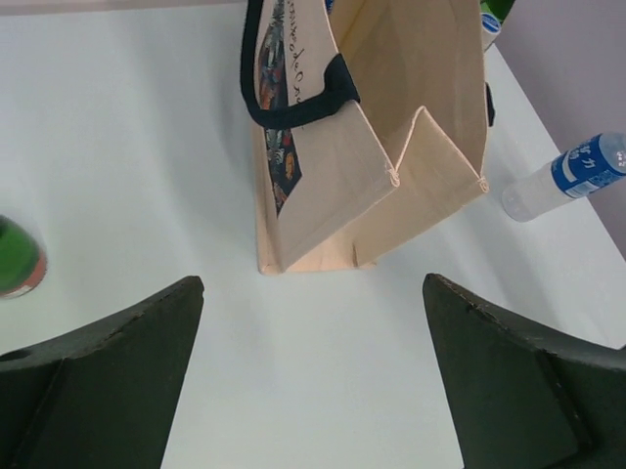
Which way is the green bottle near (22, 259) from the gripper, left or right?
left
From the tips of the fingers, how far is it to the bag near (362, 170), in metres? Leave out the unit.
0.126
